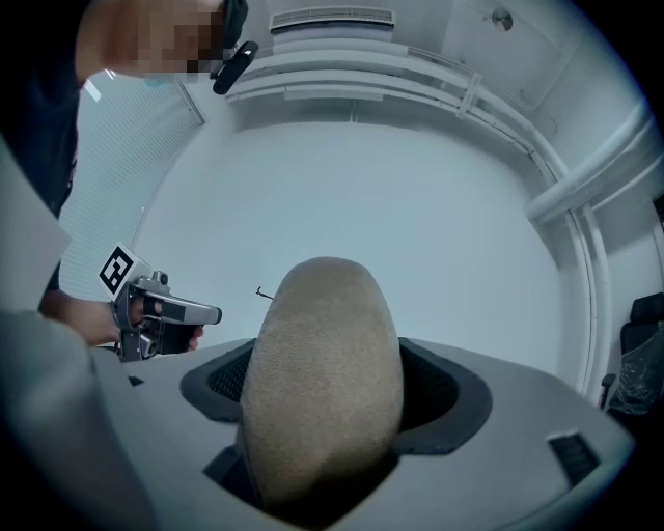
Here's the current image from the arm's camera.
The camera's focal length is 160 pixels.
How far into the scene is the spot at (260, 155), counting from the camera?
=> About 97.6 cm
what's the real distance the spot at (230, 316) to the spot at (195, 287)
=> About 30.3 cm
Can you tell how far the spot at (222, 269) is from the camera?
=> About 74.3 cm
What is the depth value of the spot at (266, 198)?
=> About 85.5 cm
